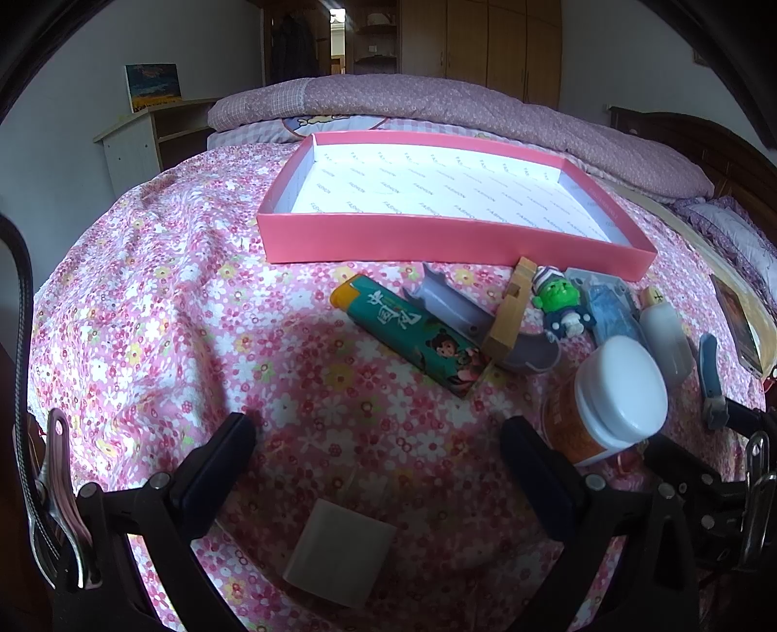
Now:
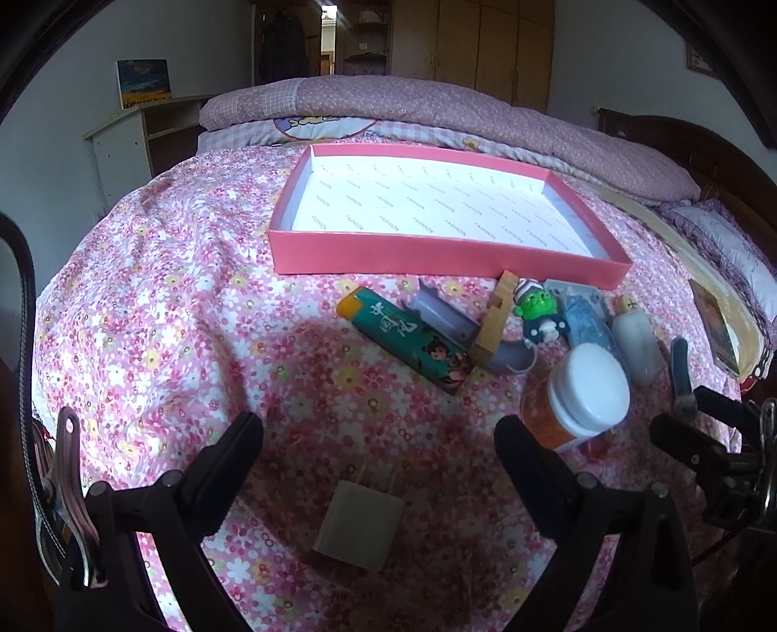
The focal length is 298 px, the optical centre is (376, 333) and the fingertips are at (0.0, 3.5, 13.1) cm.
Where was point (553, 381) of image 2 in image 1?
[581, 382]
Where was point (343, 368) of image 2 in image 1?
[334, 366]
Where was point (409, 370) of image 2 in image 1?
[411, 368]
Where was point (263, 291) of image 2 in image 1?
[253, 281]
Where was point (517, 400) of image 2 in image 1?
[537, 405]
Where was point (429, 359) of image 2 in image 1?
[434, 354]
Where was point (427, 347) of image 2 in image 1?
[432, 341]
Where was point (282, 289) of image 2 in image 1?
[273, 279]
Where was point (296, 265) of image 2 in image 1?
[288, 252]
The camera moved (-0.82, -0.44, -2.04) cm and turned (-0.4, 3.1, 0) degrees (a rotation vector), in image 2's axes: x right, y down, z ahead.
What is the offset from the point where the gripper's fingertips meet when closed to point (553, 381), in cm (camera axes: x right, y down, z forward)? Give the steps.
Match in image 1: (581, 382)
Lens distortion: too large to triangulate
Depth by eye ≈ 11.3 cm
Right of the camera ≈ 7.8 cm
Down from the camera ≈ 2.1 cm
Offset = (right, down, depth) - fingertips = (7.8, 2.1, 11.3) - (0.0, 3.5, 13.1) = (7.8, -1.4, -1.8) cm
Is that point where the fingertips would close? no
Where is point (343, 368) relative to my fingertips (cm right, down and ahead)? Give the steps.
Match in image 1: (334, 366)
Lens distortion: small
Corrected for the turn = (334, 366) rotated by (0.4, -3.1, 0) degrees = (317, 364)
Shift in x = 317 - 343 = -26 px
Pixels from centre = 317 - 376 = -59 px
Depth = (focal length * move right - pixels from centre * move ahead) / shift = (298 * (-0.82) - (-59) * (-2.04)) / (-26) = (-244.36 - 120.36) / (-26) = -364.72 / (-26) = 14.0 cm
Right of the camera = (x - centre x) * depth / focal length = (343 - 376) * 14.0 / 298 = -1.6 cm
Down from the camera = (y - centre y) * depth / focal length = (368 - 333) * 14.0 / 298 = 1.6 cm
Offset = (right, down, depth) - fingertips = (-1.6, 1.6, 14.0) - (0.0, 3.5, 13.1) = (-1.6, -1.9, 0.9) cm
Is that point where the fingertips would close? maybe
